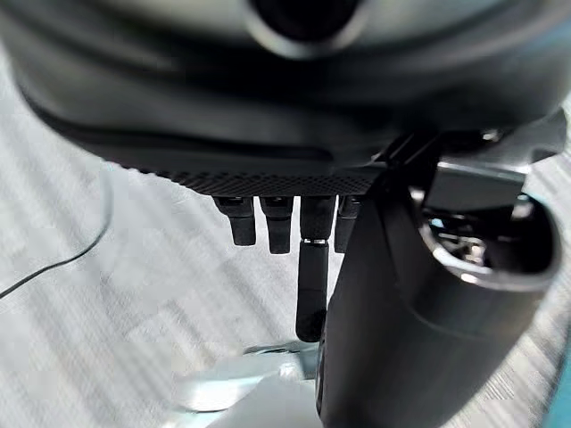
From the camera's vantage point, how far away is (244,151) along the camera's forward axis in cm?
6.7

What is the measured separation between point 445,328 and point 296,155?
55 millimetres

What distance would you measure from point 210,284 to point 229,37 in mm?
700

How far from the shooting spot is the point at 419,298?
64 mm

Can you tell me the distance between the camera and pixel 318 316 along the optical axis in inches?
5.74

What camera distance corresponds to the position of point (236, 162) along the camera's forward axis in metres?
0.071

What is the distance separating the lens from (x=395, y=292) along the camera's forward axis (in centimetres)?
6.8

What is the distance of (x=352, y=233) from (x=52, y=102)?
0.082 meters

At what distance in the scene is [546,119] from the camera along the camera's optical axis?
0.061m

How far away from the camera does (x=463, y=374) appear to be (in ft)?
0.234

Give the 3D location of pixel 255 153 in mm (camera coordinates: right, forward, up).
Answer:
(-11, 67, 18)

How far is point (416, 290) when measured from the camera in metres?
0.064

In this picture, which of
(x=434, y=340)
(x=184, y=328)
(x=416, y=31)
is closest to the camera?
(x=416, y=31)

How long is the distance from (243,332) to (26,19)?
0.681 metres

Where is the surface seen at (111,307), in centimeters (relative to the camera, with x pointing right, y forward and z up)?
(-46.6, 67.4, -20.6)

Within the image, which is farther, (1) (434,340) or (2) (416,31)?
(1) (434,340)

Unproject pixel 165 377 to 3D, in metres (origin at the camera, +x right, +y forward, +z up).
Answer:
(-0.307, 0.626, -0.355)

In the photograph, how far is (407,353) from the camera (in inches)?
2.86

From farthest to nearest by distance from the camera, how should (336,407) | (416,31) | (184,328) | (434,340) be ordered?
(184,328) > (336,407) > (434,340) > (416,31)

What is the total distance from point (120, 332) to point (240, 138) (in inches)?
30.80

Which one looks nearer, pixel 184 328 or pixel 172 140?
pixel 172 140

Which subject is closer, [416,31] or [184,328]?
[416,31]

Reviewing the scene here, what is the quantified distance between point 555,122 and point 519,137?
11 millimetres
